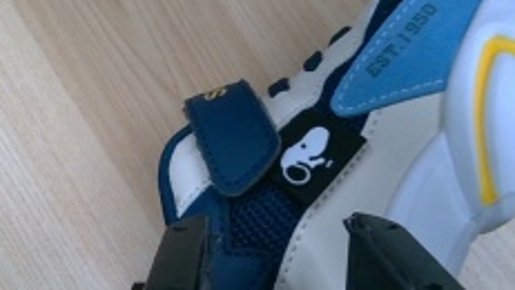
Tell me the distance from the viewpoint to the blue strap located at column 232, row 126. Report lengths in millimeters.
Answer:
135
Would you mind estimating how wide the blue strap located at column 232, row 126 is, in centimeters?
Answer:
2.0
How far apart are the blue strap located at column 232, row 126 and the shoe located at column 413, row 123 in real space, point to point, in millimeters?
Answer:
48
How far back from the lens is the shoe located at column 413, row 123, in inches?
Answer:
4.9
